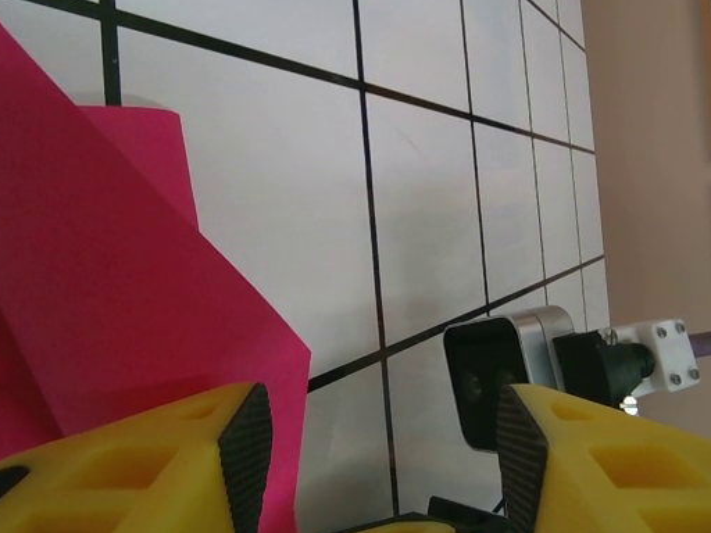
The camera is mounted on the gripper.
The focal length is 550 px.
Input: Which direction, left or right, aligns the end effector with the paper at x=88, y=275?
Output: The answer is left.
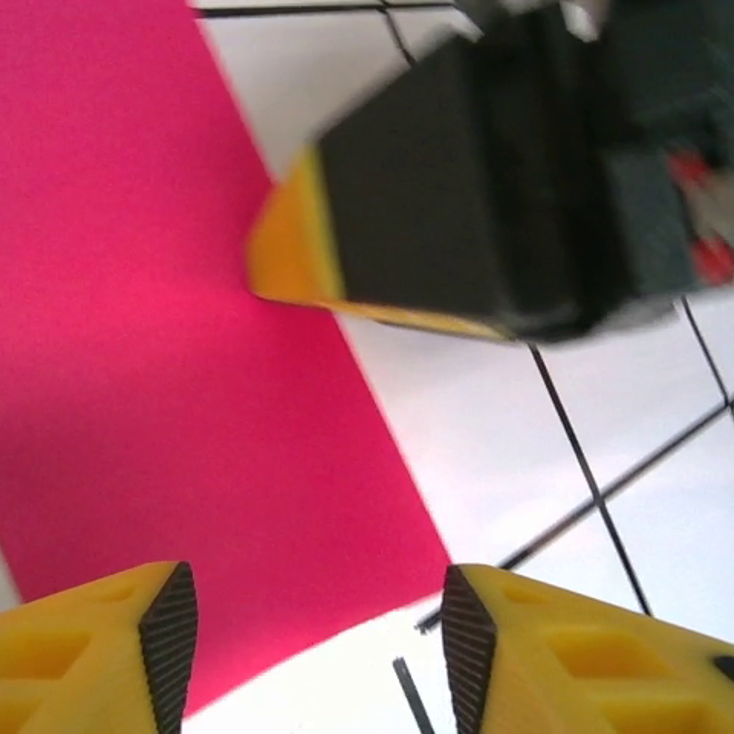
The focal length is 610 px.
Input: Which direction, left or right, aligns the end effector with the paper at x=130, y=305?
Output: The answer is left.
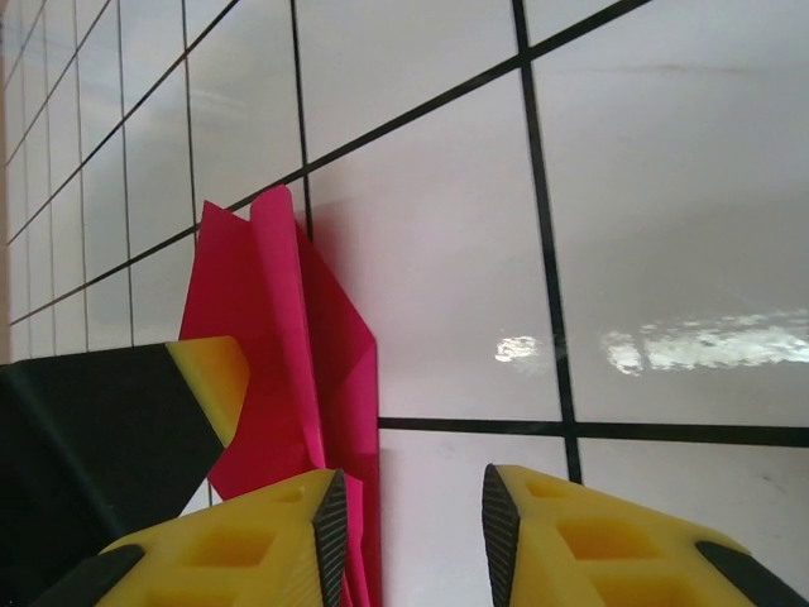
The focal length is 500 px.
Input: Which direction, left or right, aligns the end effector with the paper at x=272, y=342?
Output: The answer is left.
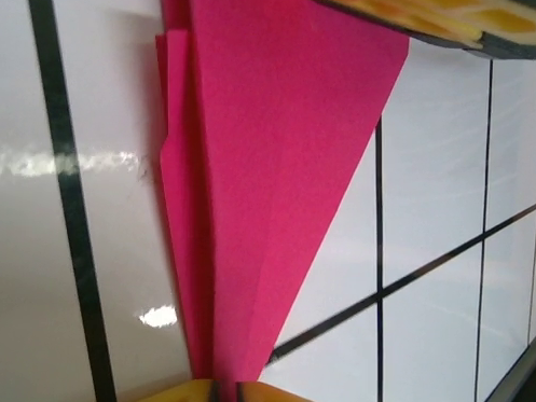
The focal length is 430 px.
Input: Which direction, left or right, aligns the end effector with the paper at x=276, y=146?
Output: The answer is right.
